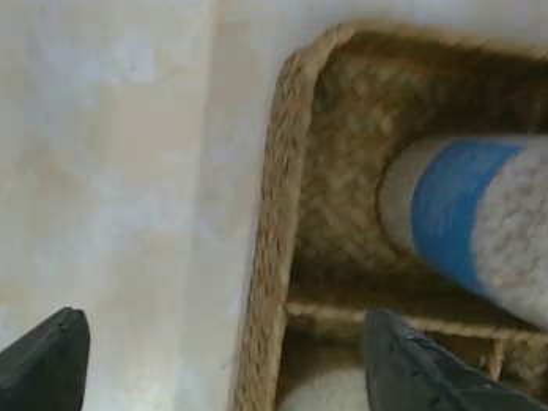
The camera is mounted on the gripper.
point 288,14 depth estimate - 29.1 centimetres
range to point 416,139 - 30.6 centimetres
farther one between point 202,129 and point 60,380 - point 202,129
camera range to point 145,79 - 28.4 centimetres
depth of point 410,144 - 30.5 centimetres
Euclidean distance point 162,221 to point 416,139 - 11.7 centimetres
